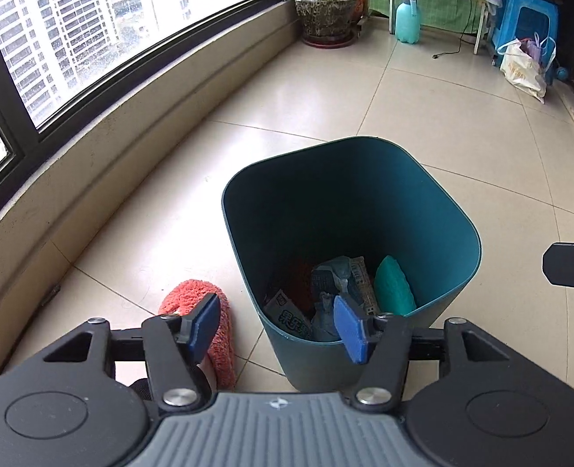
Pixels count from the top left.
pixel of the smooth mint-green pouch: (x=392, y=287)
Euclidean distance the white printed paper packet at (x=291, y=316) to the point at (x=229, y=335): 109 mm
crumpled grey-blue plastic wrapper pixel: (x=335, y=279)
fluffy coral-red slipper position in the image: (x=191, y=290)
